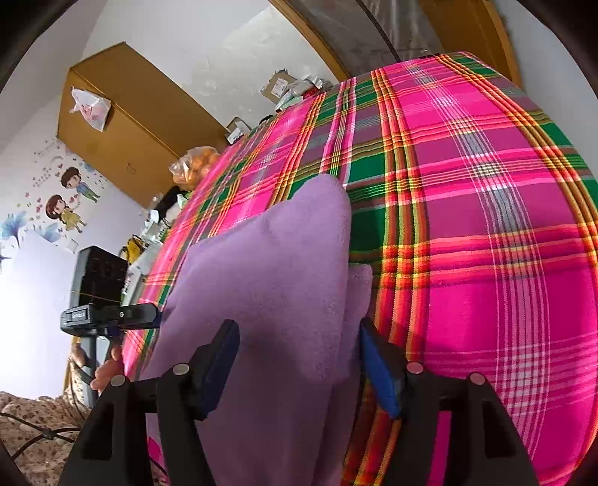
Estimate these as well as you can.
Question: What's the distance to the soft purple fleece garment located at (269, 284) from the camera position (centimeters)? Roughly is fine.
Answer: 14 cm

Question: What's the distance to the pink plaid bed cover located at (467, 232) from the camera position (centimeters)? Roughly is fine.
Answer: 11 cm

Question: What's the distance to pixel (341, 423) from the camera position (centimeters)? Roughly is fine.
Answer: 9 cm

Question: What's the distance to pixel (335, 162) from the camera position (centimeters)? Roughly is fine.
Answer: 23 cm

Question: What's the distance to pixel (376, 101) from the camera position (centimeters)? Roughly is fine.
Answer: 26 cm

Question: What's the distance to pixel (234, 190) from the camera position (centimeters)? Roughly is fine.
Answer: 37 cm

